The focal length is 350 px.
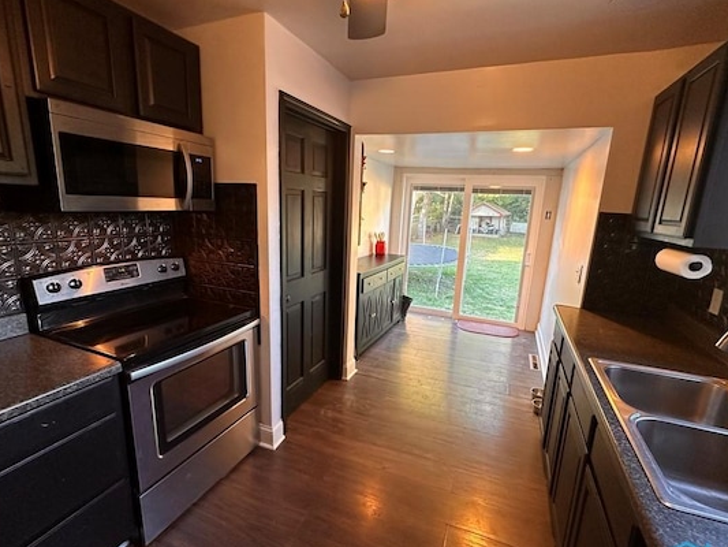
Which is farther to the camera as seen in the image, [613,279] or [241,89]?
[613,279]

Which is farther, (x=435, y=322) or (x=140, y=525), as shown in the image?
(x=435, y=322)

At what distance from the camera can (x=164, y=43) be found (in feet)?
5.73

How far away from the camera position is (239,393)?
79.4 inches

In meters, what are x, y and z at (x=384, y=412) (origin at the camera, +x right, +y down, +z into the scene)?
(0.15, 1.04, 2.63)

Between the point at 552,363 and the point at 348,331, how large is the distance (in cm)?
158

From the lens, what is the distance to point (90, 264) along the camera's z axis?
6.08ft

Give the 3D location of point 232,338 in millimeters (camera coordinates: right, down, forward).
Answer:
(-696, 346, 1877)

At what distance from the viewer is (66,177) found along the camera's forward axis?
1371 millimetres

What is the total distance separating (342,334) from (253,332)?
110 cm

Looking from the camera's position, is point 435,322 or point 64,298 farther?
point 435,322

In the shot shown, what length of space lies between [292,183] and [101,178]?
1.02 m

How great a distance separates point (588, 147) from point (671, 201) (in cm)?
133

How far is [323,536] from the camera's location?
1.64 meters

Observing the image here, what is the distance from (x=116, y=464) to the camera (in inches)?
55.9

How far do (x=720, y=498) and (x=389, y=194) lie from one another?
174 inches

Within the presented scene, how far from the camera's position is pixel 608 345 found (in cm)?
168

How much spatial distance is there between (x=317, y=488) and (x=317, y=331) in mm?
1153

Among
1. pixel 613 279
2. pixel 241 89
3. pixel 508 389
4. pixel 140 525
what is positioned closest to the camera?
pixel 140 525

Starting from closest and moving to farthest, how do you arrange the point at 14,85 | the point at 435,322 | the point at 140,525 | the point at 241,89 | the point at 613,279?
the point at 14,85 → the point at 140,525 → the point at 241,89 → the point at 613,279 → the point at 435,322

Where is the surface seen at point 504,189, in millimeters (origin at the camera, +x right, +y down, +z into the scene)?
(1807, -1075, 4527)

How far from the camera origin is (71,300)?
1710 millimetres

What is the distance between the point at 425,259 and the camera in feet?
17.0
